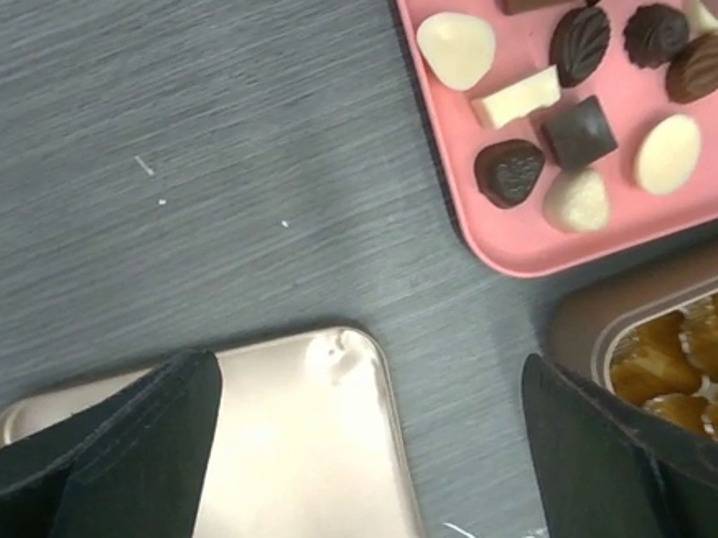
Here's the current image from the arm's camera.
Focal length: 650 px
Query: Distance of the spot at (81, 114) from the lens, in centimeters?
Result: 28.7 centimeters.
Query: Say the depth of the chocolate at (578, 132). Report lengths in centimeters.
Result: 28.8 centimeters.
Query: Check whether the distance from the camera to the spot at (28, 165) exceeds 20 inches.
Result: No.
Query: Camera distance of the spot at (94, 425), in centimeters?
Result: 9.8 centimeters.
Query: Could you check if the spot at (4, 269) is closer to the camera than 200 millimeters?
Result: No.
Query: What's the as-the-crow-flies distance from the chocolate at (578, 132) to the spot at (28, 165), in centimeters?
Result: 24.4 centimeters.
